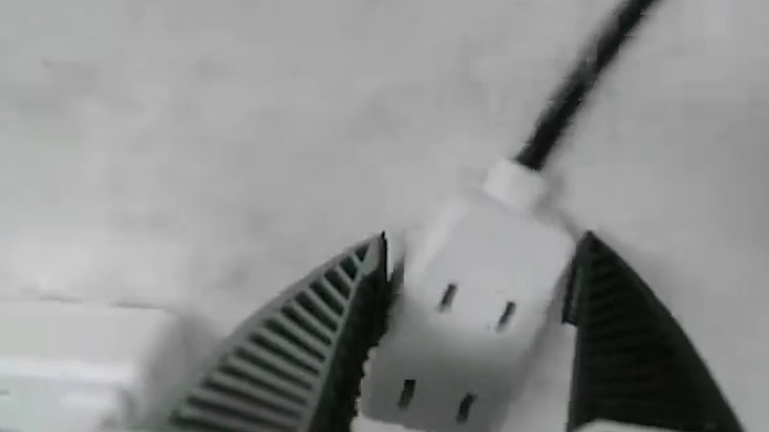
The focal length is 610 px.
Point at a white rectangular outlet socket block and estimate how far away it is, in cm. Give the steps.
Location: (447, 368)
Edge pixels: (427, 431), (510, 201)
Size in the image = sqrt((510 - 427)^2 + (431 - 201)^2) = 245 px
Real size: about 5.0 cm
Depth = focal length * real size / size in the image = 610 * 5.0 / 245 = 12.4 cm
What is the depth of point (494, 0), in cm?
10.5
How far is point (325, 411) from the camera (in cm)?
8.7
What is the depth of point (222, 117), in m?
0.115
